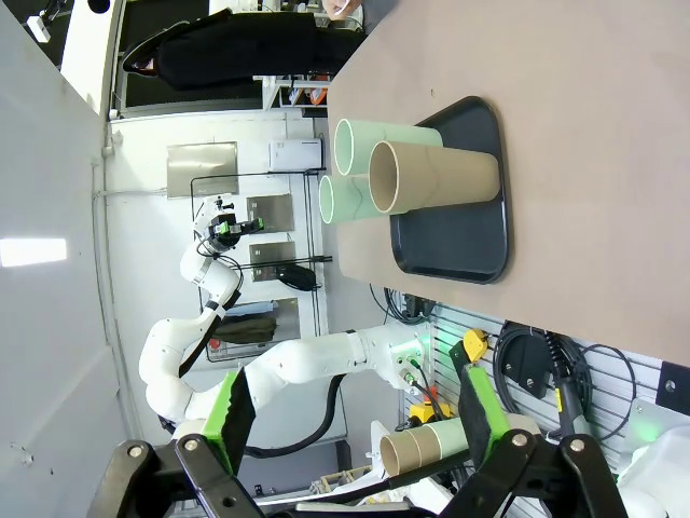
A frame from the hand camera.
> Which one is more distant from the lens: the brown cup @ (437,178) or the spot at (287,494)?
The spot at (287,494), I'd say.
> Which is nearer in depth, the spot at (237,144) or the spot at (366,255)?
Pretty sure it's the spot at (366,255).
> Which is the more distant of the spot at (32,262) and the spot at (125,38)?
I think the spot at (125,38).
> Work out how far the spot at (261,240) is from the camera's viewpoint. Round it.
Its depth is about 4.2 meters.
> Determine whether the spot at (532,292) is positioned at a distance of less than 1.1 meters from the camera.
Yes
